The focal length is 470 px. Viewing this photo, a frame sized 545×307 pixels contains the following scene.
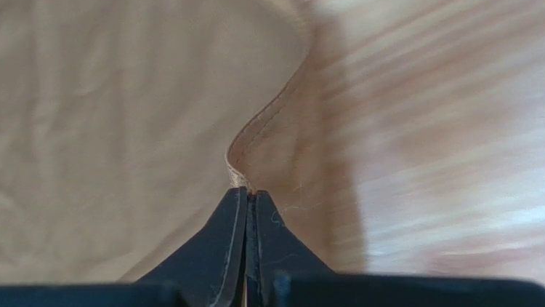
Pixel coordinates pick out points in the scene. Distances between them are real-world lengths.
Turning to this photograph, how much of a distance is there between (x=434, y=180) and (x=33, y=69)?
0.23 metres

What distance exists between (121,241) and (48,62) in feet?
0.37

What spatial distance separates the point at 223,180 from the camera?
0.23 metres

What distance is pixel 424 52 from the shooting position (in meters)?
0.18

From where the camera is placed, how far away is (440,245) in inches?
7.78

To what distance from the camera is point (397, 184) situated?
7.86 inches

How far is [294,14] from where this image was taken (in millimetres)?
201

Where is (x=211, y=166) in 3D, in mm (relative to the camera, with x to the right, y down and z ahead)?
(-31, 7, 234)

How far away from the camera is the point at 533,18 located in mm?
168

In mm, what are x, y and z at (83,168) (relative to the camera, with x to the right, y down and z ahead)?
(-111, 9, 269)

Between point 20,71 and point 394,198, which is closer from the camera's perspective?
point 394,198

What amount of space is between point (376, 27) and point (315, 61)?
0.03 m

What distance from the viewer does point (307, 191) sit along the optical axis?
0.21 m

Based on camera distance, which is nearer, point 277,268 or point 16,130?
point 277,268

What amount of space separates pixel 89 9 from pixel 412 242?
198 mm

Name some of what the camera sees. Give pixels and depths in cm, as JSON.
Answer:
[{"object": "napkin", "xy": [27, 81], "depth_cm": 27.3}]

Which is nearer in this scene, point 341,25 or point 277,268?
point 277,268

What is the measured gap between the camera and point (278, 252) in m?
0.09
